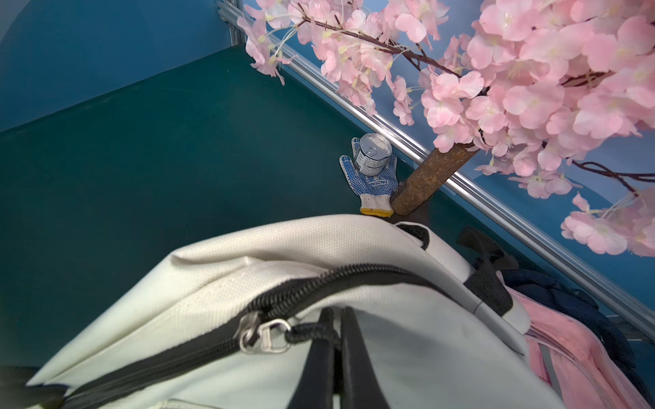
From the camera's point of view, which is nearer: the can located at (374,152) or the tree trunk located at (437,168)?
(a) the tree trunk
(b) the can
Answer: a
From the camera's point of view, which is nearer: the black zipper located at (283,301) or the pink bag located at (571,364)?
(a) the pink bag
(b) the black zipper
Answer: b
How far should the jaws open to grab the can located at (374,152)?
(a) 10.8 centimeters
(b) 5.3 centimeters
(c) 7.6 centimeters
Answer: c
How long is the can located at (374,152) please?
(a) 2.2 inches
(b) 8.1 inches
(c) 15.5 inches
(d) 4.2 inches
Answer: d
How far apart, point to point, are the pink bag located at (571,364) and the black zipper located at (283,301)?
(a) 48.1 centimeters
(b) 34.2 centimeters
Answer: a
